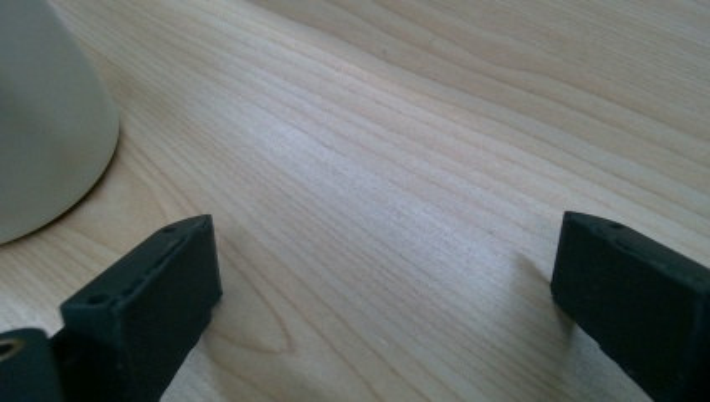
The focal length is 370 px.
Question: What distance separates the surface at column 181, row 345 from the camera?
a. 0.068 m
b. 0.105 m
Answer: a.

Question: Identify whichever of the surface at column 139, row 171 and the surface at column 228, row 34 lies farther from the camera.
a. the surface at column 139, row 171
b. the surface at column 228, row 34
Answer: b.

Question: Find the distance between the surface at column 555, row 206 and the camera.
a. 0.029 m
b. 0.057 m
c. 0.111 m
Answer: c.

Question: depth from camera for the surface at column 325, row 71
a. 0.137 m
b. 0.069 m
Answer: a.

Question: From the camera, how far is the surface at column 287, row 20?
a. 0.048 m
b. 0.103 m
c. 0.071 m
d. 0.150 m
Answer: d.

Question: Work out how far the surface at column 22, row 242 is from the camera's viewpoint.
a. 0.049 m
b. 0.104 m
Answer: b.

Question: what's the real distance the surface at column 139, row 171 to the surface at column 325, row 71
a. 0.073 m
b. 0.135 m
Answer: a.

